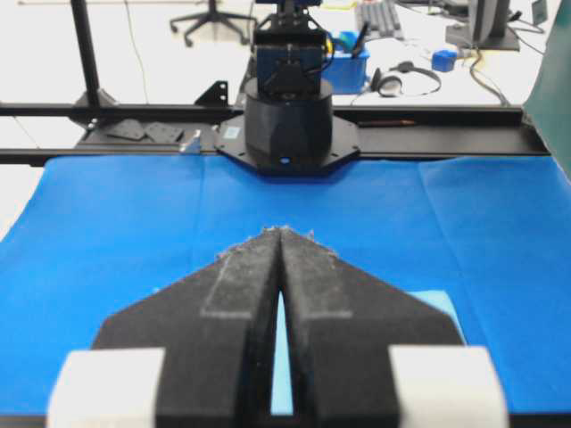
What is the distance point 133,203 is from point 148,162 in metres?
0.087

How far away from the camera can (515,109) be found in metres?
0.782

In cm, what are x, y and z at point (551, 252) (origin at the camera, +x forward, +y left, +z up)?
(56.4, -26.3, -3.0)

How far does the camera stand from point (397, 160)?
2.311ft

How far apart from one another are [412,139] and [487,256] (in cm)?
23.3

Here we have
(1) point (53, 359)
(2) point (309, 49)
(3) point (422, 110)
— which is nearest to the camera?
(1) point (53, 359)

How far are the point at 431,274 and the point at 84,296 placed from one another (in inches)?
12.40

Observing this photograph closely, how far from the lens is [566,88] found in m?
0.590

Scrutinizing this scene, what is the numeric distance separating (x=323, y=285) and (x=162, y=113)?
2.409ft

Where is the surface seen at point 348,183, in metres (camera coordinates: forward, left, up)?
(0.660, -0.076, 0.045)

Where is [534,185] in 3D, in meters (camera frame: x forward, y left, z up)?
(0.658, -0.287, 0.042)

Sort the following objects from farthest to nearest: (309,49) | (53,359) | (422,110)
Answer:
(422,110)
(309,49)
(53,359)

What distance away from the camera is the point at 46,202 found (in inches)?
24.80

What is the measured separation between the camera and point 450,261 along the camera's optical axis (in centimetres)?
55.3

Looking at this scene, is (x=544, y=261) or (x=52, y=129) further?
(x=52, y=129)

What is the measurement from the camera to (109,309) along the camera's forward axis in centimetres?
49.6

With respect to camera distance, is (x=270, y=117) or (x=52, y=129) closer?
(x=270, y=117)

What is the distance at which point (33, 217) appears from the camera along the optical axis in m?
0.610

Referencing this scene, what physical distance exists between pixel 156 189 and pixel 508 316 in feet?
1.273

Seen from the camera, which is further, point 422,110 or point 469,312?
point 422,110

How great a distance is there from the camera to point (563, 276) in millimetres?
537

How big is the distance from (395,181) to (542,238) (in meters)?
0.168

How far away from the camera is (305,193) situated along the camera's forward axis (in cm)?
64.3
